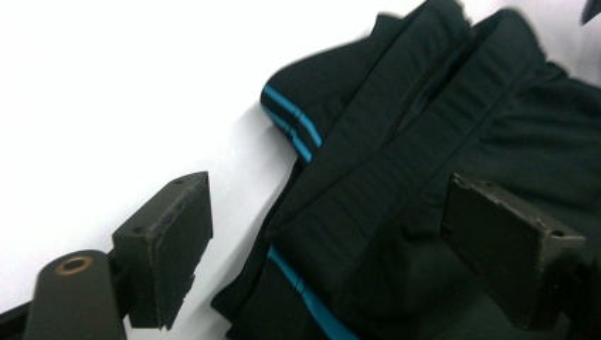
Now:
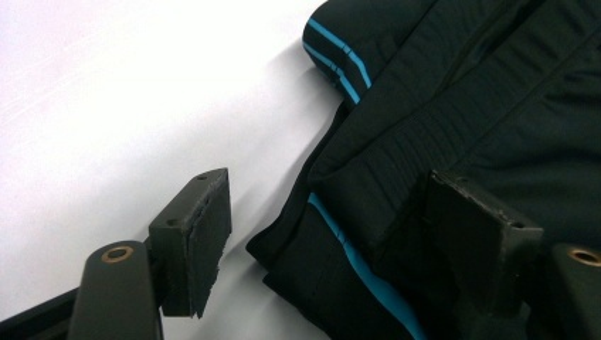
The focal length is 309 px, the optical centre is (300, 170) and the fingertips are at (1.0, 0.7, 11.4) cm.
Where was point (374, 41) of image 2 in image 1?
[322, 104]
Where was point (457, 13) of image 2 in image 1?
[396, 72]
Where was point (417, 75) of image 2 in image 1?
[364, 130]
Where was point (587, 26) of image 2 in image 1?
[506, 78]
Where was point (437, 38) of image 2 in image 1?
[380, 95]
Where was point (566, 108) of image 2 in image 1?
[497, 150]
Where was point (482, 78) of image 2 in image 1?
[423, 128]
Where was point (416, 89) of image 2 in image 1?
[363, 143]
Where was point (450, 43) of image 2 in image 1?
[392, 98]
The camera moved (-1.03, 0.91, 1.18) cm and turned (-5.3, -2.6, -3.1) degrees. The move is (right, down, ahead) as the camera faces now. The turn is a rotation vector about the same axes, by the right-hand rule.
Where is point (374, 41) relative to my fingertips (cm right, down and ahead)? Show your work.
Match in image 1: (322, 104)
Lens distortion: small
Corrected for the turn = (322, 104) rotated by (5.3, 2.6, 3.1) degrees = (341, 75)
Parallax in y = 75 - 41 = 34 px
Pixels from centre = 75 - 170 = -95 px
Depth = (focal length × move down - pixels from centre × move ahead) / parallax = (309 × 0.91 - (-95) × 1.18) / 34 = (281.19 - (-112.1)) / 34 = 393.29 / 34 = 11.6 cm
Right of the camera = (x - centre x) × depth / focal length = (374 - 300) × 11.6 / 309 = 2.8 cm
Down from the camera = (y - centre y) × depth / focal length = (41 - 170) × 11.6 / 309 = -4.8 cm
Offset = (right, down, depth) - fingertips = (2.8, -4.8, 11.6) - (1.0, 0.7, 11.4) = (1.8, -5.5, 0.2) cm
Between the fingers? no
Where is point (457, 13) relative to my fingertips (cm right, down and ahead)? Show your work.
Match in image 1: (396, 72)
Lens distortion: small
Corrected for the turn = (396, 72) rotated by (5.3, 2.6, 3.1) degrees = (421, 44)
Parallax in x = 421 - 457 = -36 px
Pixels from centre = 421 - 300 = 121 px
Depth = (focal length × move right - pixels from centre × move ahead) / parallax = (309 × (-1.03) - 121 × 1.18) / (-36) = (-318.27 - 142.78) / (-36) = -461.05 / (-36) = 12.8 cm
Right of the camera = (x - centre x) × depth / focal length = (457 - 300) × 12.8 / 309 = 6.5 cm
Down from the camera = (y - centre y) × depth / focal length = (13 - 170) × 12.8 / 309 = -6.5 cm
Offset = (right, down, depth) - fingertips = (6.5, -6.5, 12.8) - (1.0, 0.7, 11.4) = (5.5, -7.2, 1.4) cm
Between the fingers? no
